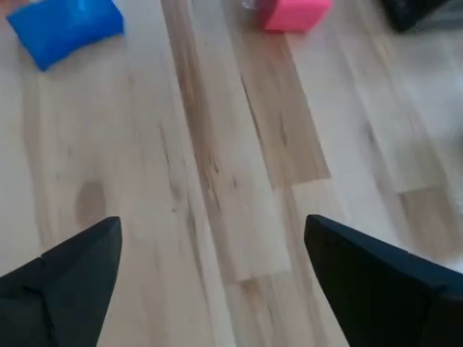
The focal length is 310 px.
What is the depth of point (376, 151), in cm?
21.9
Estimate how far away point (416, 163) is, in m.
0.221
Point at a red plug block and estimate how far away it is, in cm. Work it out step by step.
Pixel: (285, 14)
Edges: (258, 15), (322, 15)
Span in the image = 322 - 258 = 64 px
Real span ~ 4.4 cm
Distance from the camera = focal length * real span / span in the image = 310 * 4.4 / 64 = 21.3 cm
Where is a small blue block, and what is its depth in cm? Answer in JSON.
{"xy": [59, 25], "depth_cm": 19.0}
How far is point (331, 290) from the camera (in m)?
0.091
